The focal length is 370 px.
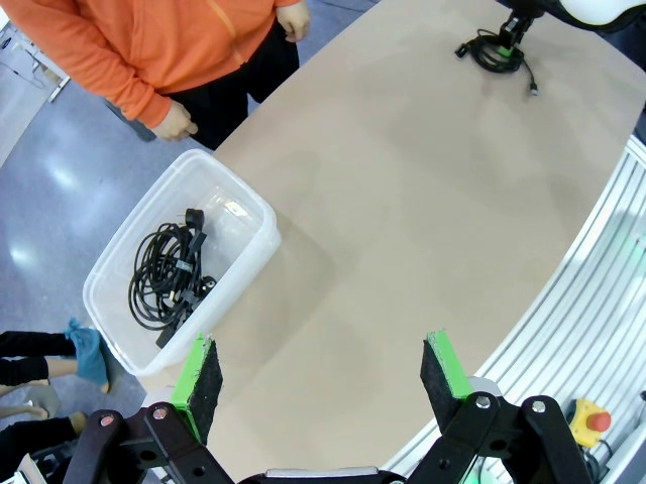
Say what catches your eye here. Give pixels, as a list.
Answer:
- bin (252, 217)

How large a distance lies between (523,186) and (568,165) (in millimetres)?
105

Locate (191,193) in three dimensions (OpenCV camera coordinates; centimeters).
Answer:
(-22.4, -9.5, 59.7)

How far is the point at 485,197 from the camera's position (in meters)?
0.545

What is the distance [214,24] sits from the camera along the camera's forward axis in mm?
571

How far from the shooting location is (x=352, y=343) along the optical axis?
0.537m

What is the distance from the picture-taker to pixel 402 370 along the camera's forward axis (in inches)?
20.19

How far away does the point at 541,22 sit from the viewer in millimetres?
596

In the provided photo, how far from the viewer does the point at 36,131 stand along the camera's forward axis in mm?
2234

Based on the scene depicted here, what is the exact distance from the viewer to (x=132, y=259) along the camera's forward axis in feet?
1.911

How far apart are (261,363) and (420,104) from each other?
0.520 meters

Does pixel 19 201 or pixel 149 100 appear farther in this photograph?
pixel 19 201

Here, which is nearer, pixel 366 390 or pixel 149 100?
pixel 366 390

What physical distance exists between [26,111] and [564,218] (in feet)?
11.989

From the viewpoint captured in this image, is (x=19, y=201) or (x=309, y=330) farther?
(x=19, y=201)

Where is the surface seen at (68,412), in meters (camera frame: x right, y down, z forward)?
(-1.491, 0.969, 1.627)

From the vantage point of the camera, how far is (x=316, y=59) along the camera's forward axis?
2.214 feet

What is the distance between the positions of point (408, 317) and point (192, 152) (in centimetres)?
41.7
